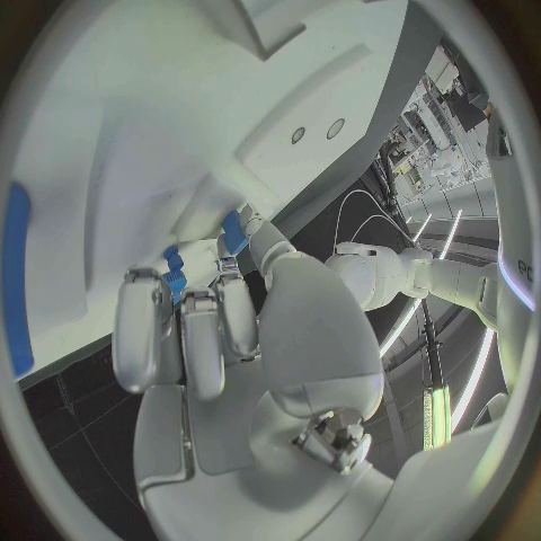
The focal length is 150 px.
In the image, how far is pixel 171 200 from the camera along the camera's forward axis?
0.080m

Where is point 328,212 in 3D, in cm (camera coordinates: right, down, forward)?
(28.2, -20.6, 63.0)

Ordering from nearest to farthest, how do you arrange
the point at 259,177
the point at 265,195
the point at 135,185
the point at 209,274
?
the point at 135,185
the point at 259,177
the point at 265,195
the point at 209,274

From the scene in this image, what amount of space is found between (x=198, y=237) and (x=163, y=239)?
0.031m

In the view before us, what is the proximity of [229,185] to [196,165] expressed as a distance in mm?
35

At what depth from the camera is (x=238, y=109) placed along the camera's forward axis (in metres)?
0.060

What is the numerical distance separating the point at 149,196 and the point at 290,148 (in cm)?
10.2

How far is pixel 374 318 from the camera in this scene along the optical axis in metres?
1.050

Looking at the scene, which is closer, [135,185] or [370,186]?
[135,185]

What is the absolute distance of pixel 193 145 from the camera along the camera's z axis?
0.062m

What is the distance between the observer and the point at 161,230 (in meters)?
0.093

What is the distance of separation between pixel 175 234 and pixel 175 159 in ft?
0.197

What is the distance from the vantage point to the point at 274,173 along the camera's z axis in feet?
0.406

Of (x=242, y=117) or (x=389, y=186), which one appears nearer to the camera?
(x=242, y=117)

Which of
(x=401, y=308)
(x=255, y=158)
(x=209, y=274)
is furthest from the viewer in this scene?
(x=401, y=308)

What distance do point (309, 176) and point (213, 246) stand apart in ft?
0.481

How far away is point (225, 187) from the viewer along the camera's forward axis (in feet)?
0.343

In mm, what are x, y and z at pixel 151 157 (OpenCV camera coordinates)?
(-50, -40, 49)

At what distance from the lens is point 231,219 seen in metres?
0.128

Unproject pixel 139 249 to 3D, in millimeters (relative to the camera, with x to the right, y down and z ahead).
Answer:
(-91, -12, 88)

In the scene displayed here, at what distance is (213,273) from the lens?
28.8 centimetres

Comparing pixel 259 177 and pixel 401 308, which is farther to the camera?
pixel 401 308

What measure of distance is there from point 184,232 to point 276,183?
94mm
